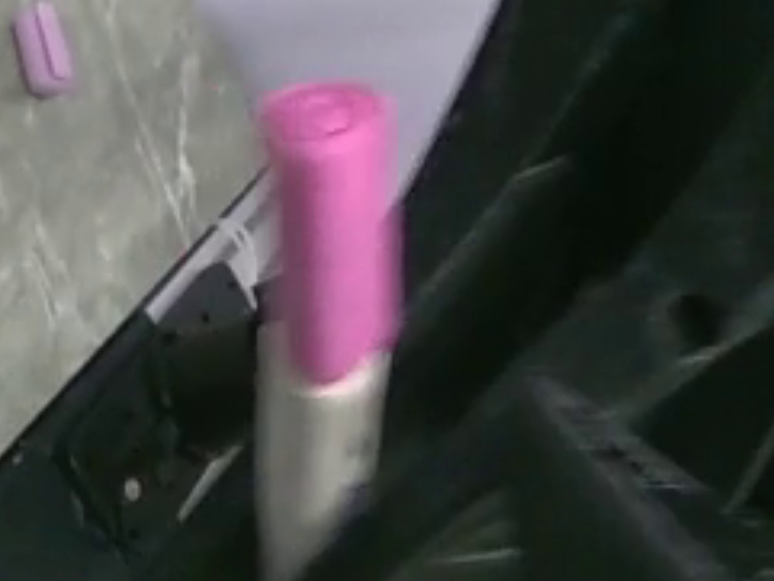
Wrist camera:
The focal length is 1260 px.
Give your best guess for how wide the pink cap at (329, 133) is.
1.1 cm.
